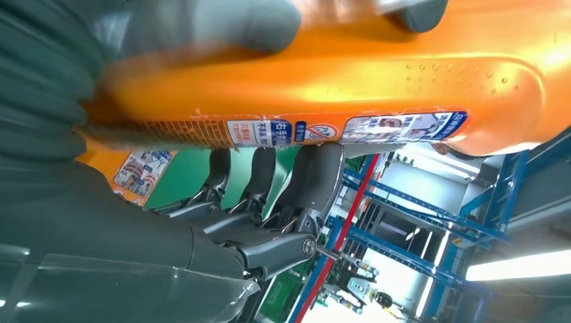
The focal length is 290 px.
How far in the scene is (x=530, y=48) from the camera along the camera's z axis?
0.473ft

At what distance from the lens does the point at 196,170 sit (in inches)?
18.16

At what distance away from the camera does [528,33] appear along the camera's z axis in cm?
14.4

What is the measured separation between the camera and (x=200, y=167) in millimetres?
466
